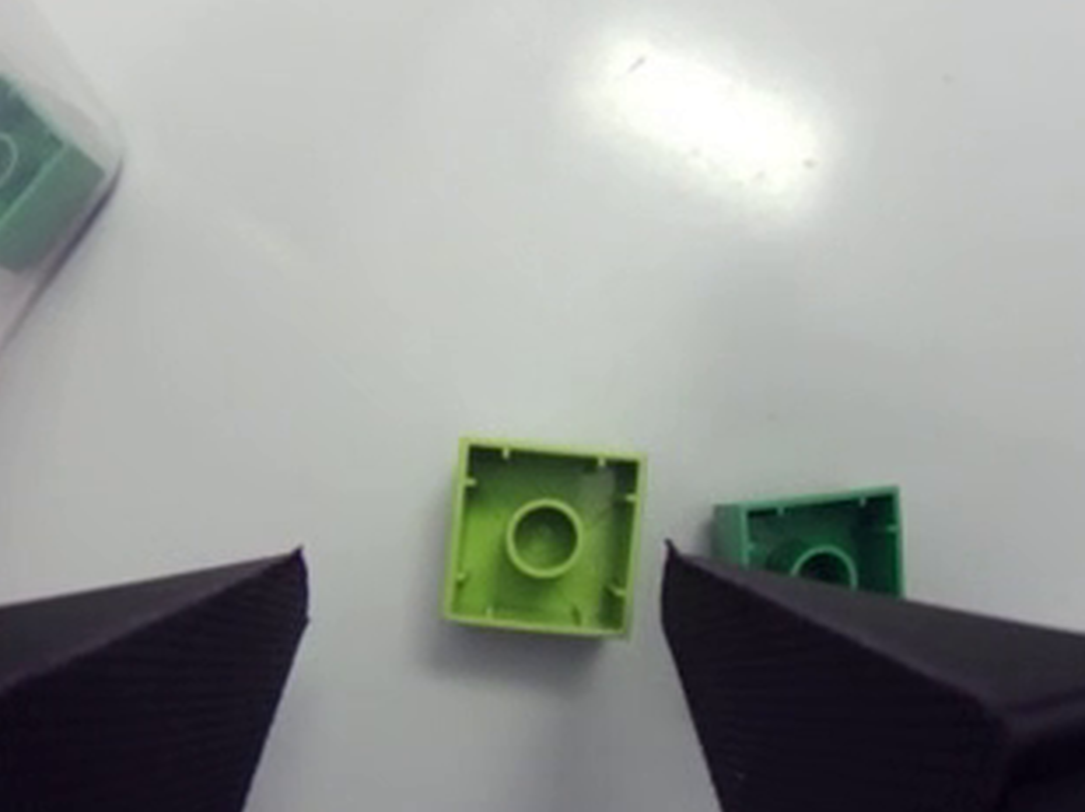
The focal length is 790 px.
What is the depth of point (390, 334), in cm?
15.9
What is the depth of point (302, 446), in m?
0.156
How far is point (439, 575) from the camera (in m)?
0.151
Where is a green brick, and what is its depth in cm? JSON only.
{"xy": [540, 558], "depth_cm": 13.5}
